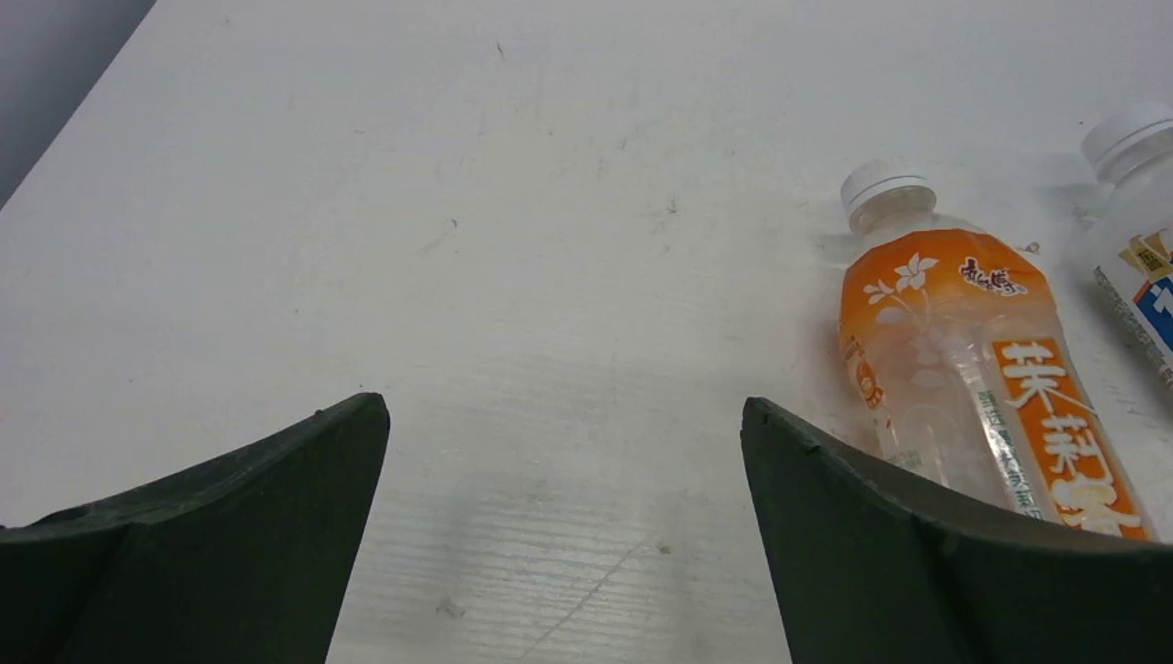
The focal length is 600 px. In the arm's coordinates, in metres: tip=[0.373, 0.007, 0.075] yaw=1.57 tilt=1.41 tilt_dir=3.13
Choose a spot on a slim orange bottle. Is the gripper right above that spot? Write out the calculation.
Slim orange bottle: pixel (970, 374)
Going straight down, the gripper lands at: (560, 485)
Gap right in the image ≈ 0.117 m
Gap up in the image ≈ 0.018 m
Image right, in the arm's axes = (cos(yaw), sin(yaw)) = (cos(1.57), sin(1.57)) = (0.001, 1.000)
Image up, in the arm's axes = (-sin(yaw), cos(yaw)) = (-1.000, 0.001)
Move = gap right × image right + gap up × image up = 0.117 × (0.001, 1.000) + 0.018 × (-1.000, 0.001) = (-0.018, 0.117) m
Goal = tip + move = (0.373, 0.007) + (-0.018, 0.117) = (0.355, 0.124) m
Distance to move = √((-0.018)² + 0.117²) = 0.118 m
Lined up (within 0.02 m)? 0.118 ≥ 0.02, so no
